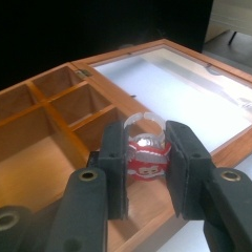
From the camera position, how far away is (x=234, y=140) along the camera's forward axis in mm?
218

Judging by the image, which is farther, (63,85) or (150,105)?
(63,85)

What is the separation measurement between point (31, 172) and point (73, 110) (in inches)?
3.64

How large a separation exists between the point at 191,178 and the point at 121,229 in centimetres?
14.3

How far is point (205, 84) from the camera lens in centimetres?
33.3

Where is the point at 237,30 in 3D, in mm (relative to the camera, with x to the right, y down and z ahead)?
(705, -600, 1434)

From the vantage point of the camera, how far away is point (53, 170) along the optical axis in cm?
26.0

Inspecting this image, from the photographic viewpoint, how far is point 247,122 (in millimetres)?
253

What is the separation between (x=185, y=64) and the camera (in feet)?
1.23

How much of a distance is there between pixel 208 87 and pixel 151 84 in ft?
0.28

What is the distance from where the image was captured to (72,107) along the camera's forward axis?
298mm

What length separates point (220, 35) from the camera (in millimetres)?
1988

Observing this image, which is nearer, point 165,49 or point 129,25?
point 165,49

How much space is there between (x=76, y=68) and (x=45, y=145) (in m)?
0.12

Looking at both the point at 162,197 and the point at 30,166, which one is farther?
the point at 30,166

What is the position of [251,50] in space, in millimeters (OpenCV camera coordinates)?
(968, -580, 1755)

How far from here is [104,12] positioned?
0.97 meters
